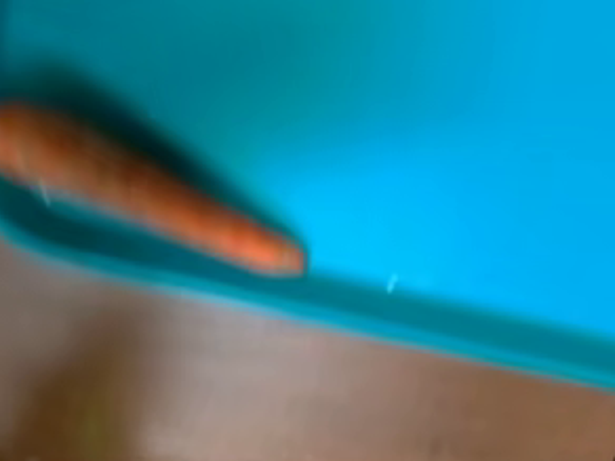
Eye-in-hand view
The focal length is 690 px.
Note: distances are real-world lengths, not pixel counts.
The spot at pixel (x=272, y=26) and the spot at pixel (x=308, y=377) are 0.16 metres apart.
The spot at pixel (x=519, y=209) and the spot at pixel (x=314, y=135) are 0.09 metres apart.
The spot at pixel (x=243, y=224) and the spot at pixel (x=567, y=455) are 0.22 metres apart.
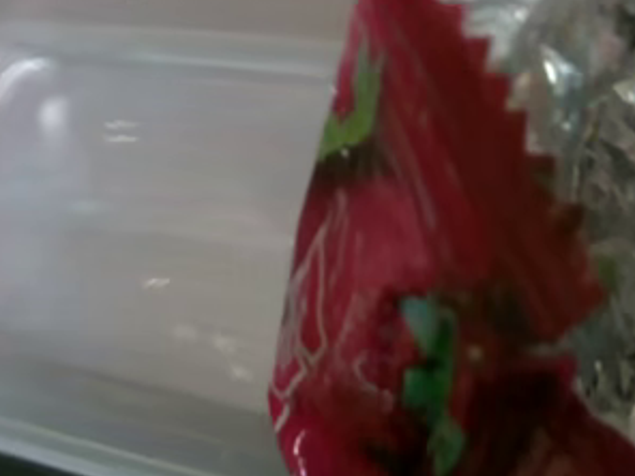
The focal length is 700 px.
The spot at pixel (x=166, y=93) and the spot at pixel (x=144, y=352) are 0.13 metres apart.
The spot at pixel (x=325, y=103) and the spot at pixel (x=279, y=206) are 0.05 metres apart.
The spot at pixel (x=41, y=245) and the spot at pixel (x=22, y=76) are 0.10 metres apart.
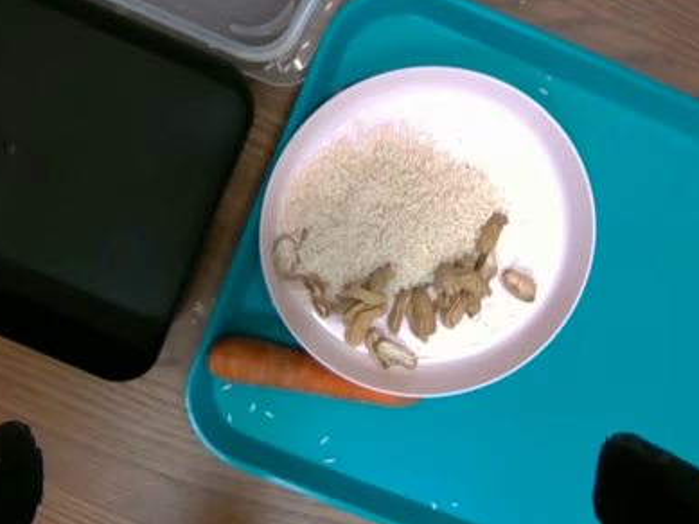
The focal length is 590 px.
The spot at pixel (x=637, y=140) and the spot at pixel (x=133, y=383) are 0.34 metres apart.
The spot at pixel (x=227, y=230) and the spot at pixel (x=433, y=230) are 0.12 metres apart.
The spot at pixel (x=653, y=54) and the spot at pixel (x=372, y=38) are 0.16 metres apart.
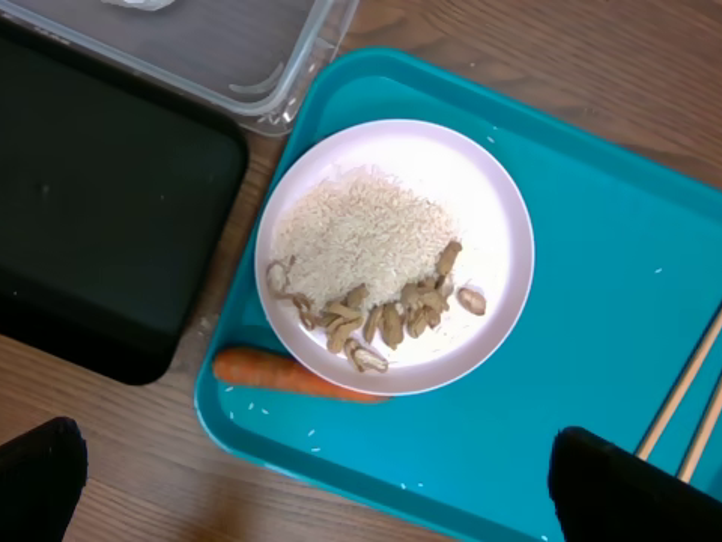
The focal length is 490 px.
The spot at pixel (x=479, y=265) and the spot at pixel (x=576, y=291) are 0.08 metres apart.
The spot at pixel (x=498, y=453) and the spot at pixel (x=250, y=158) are 0.29 metres apart.
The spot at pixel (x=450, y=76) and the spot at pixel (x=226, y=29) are 0.15 metres apart.
